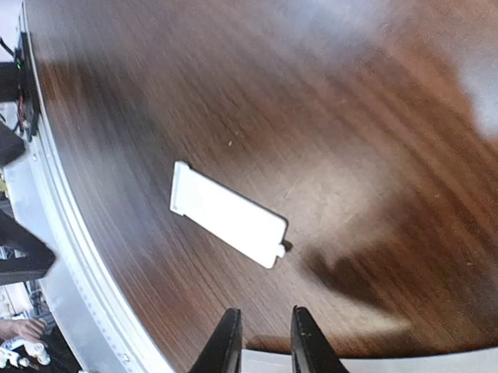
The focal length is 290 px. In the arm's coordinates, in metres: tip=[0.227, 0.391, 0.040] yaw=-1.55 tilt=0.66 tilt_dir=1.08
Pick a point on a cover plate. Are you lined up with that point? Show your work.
Cover plate: at (227, 214)
Where the gripper would land if lowered vertically: (299, 292)
Error right in the image ≈ -0.034 m
Error up in the image ≈ 0.030 m
Image right, in the arm's axes = (cos(yaw), sin(yaw)) = (cos(-1.55), sin(-1.55)) = (0.021, -1.000)
Image up, in the arm's axes = (-sin(yaw), cos(yaw)) = (1.000, 0.021)
Move = error right × image right + error up × image up = -0.034 × (0.021, -1.000) + 0.030 × (1.000, 0.021) = (0.029, 0.035) m
New position = tip + move = (0.227, 0.391) + (0.029, 0.035) = (0.256, 0.426) m
Distance to move = √(0.029² + 0.035²) = 0.045 m
Lined up (within 0.02 m)? 0.045 ≥ 0.02, so no
